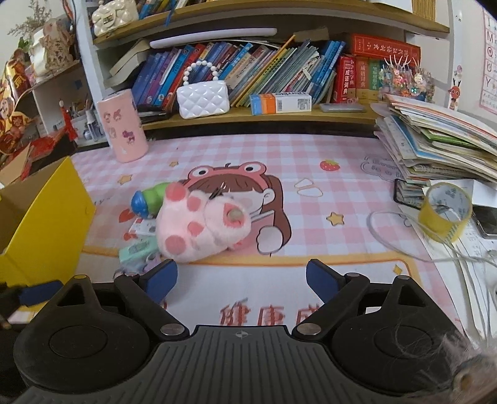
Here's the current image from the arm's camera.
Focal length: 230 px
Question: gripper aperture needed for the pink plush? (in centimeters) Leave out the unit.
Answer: 7

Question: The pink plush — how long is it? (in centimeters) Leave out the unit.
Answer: 9

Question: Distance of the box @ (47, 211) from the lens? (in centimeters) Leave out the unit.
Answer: 23

